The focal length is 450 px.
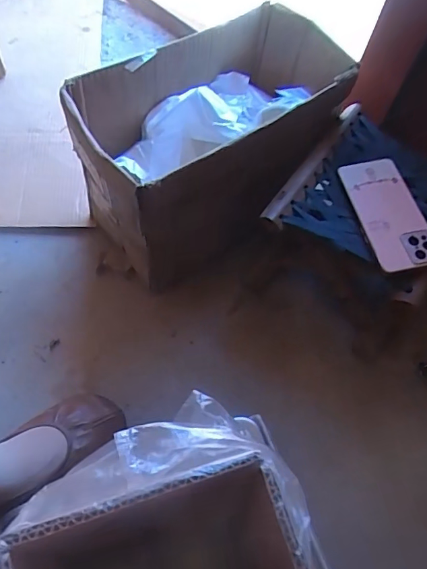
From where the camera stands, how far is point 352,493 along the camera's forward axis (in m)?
0.58

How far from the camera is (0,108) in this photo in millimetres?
849

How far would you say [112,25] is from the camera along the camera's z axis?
103.3 centimetres

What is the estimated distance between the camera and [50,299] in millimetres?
665

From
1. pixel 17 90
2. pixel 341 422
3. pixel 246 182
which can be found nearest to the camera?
pixel 246 182

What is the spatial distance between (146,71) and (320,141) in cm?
24.7

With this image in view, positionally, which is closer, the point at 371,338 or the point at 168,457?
the point at 168,457

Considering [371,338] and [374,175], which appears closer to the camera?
[374,175]

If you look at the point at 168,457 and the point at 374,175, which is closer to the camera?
the point at 168,457

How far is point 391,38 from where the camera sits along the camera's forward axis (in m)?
0.63

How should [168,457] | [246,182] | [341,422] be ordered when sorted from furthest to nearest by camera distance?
[341,422] > [246,182] > [168,457]

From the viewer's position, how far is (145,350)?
641 mm

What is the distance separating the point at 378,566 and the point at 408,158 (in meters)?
0.52

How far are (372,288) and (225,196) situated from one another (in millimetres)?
265

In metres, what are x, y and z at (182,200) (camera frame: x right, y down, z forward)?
(-0.035, -0.092, 0.498)

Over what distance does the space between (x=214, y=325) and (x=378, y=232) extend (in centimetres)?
26.3

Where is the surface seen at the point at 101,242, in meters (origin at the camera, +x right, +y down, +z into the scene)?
(-0.180, -0.067, 0.711)

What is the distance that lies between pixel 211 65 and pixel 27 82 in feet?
1.42

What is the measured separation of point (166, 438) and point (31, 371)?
43.4 cm

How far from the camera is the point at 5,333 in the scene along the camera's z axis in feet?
2.06

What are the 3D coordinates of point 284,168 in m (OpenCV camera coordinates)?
(0.090, -0.148, 0.584)

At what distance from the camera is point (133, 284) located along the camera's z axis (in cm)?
67.9

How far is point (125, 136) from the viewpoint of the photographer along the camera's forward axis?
66.0cm
